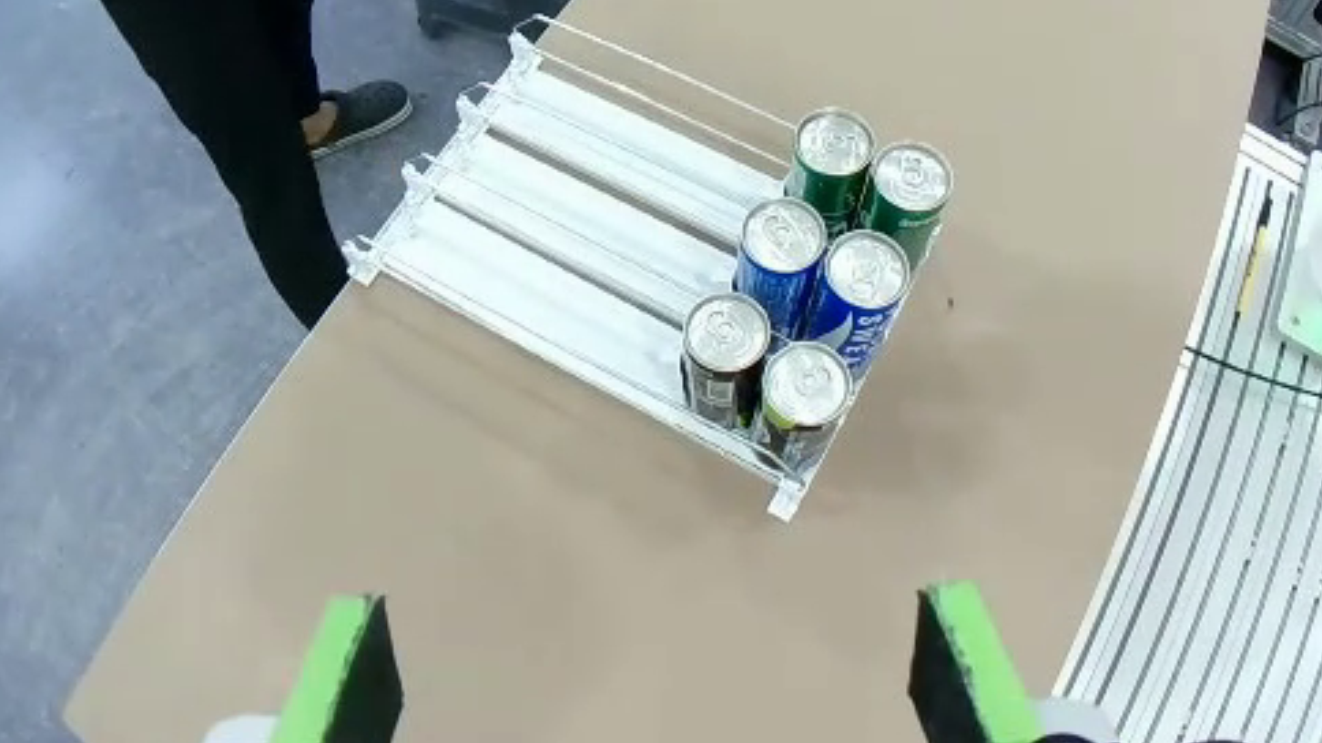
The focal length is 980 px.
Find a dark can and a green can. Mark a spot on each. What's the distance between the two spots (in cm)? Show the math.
Dark can: at (727, 323), depth ≈ 58.2 cm
Green can: at (910, 187), depth ≈ 59.6 cm
Difference in the image plane ≈ 14.3 cm
Depth difference = 59.6 - 58.2 = 1.4 cm
Total distance = √(difference in the image plane² + depth difference²) = √(14.3² + 1.4²) = 14.4 cm
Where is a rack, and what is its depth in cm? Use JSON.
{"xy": [577, 214], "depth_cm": 74.9}
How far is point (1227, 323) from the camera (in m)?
0.85
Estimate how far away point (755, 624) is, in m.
0.63
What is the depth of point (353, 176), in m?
1.83
